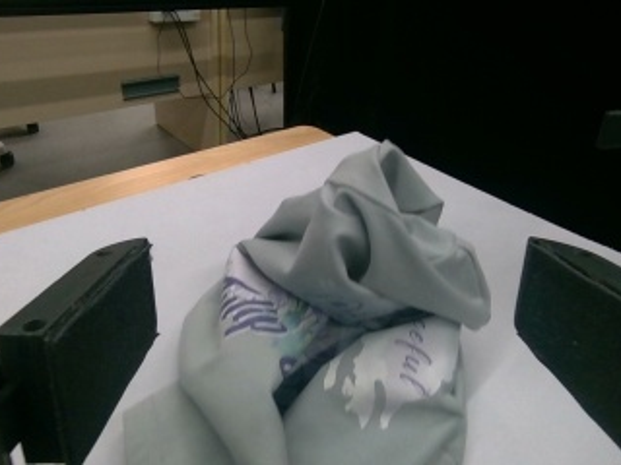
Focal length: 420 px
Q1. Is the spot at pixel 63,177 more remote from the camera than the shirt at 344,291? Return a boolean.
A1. true

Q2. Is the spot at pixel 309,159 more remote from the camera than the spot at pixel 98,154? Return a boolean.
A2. false

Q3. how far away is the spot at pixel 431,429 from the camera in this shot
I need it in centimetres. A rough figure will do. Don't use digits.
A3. twenty-two centimetres

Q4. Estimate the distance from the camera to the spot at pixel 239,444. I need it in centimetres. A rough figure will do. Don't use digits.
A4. twenty centimetres

